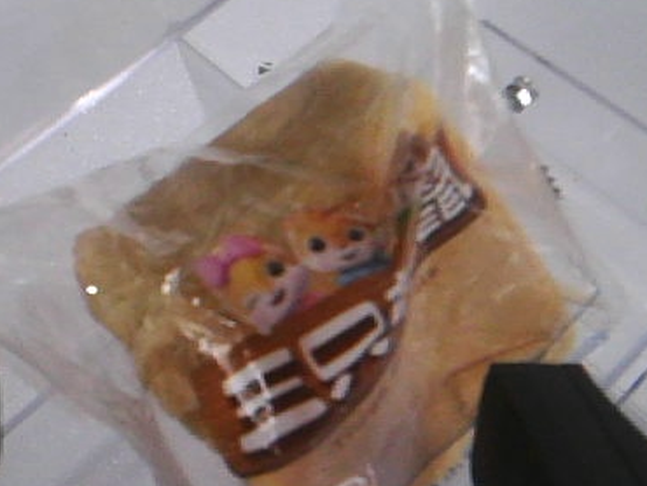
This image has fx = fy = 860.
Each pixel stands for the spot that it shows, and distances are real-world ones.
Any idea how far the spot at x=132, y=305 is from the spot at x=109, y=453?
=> 17.5 centimeters
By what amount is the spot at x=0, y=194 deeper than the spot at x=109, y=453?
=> 5.6 centimeters
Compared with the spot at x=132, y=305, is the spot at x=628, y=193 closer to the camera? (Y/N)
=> N
